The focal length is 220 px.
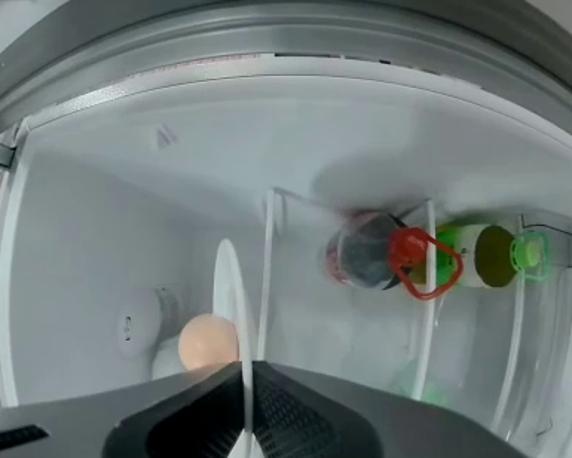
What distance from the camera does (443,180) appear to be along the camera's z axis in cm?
21.9

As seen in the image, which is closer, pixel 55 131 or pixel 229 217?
pixel 55 131

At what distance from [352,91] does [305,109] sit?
33mm

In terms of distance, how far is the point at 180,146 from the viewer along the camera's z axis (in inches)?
7.09

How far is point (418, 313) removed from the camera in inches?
19.03

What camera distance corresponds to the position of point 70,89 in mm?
102

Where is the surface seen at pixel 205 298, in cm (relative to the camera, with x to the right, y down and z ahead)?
(-18.1, 15.7, 47.2)

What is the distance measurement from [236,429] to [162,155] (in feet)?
0.73

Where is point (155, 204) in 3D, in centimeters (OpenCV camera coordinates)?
(-20.6, -4.4, 32.1)

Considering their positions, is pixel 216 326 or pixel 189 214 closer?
pixel 216 326

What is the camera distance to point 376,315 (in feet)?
1.64

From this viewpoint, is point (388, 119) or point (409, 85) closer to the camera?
point (409, 85)

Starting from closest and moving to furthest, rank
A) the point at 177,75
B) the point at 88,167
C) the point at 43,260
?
the point at 177,75, the point at 43,260, the point at 88,167

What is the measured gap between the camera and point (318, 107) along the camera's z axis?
0.14 metres

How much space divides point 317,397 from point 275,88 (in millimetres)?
158

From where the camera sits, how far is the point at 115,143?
16.3 cm

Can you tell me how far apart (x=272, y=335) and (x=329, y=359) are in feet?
0.48

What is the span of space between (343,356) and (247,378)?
0.48 meters

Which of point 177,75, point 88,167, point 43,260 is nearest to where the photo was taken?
point 177,75

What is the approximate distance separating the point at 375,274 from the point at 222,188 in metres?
0.21

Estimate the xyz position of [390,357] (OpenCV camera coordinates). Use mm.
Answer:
(261, 300, 476)

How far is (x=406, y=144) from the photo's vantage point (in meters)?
0.17

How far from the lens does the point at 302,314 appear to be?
49.3 cm
